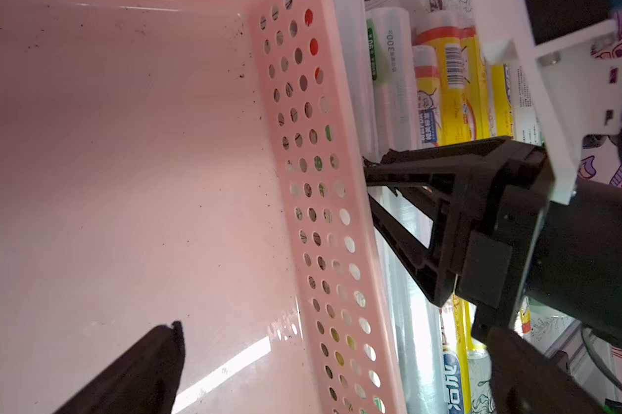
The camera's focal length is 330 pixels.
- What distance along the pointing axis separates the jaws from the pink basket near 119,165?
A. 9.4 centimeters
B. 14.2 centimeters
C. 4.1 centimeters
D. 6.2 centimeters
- A. 9.4 centimeters
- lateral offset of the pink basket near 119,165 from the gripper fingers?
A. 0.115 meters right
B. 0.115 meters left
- B. 0.115 meters left
